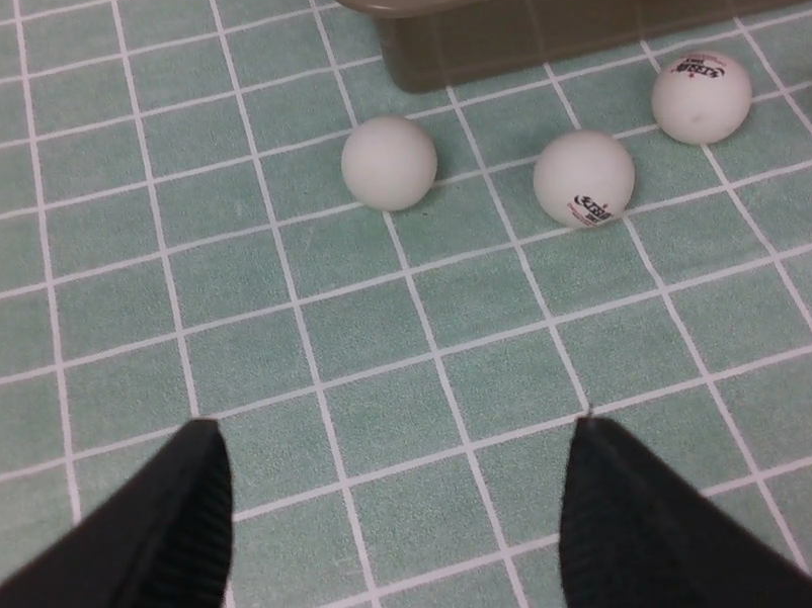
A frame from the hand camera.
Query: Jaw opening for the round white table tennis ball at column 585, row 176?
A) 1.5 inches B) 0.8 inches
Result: A)
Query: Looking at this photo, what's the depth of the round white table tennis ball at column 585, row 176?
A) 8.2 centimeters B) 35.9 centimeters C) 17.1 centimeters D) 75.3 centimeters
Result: B)
